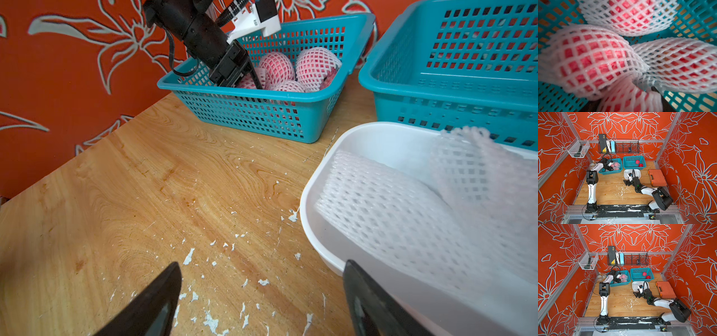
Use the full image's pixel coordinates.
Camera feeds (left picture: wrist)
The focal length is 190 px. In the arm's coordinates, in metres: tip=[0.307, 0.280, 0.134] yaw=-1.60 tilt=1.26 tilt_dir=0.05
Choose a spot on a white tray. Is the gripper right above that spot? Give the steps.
White tray: at (314, 186)
Spot straight below the gripper: (293, 316)
Gap right in the picture: about 0.039 m
Gap up in the picture: about 0.085 m
Picture right, in the arm's axes = (cos(yaw), sin(yaw)) = (cos(-1.60), sin(-1.60)) = (-0.029, -1.000)
Picture up, in the arm's axes = (-sin(yaw), cos(yaw)) = (1.000, -0.029)
Move = gap right * picture right + gap up * picture up = 0.039 * (-0.029, -1.000) + 0.085 * (1.000, -0.029) = (0.084, -0.041) m
Target = tip + move = (0.307, 0.280) + (0.084, -0.041) = (0.391, 0.239) m
Length of the move = sqrt(0.084^2 + (-0.041)^2) = 0.093 m
Lined up (within 0.02 m)? 0.093 >= 0.02, so no
